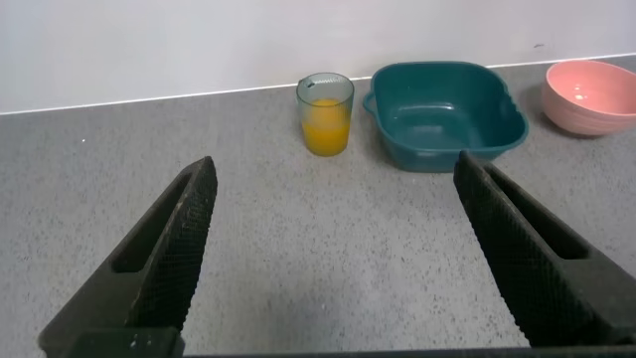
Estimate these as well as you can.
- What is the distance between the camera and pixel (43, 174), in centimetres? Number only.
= 53.8
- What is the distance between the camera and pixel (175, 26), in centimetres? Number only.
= 56.6
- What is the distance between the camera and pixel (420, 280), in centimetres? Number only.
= 38.5
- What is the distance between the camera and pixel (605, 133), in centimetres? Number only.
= 49.1
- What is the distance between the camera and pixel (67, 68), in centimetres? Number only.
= 60.5
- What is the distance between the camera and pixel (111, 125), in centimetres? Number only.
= 61.2
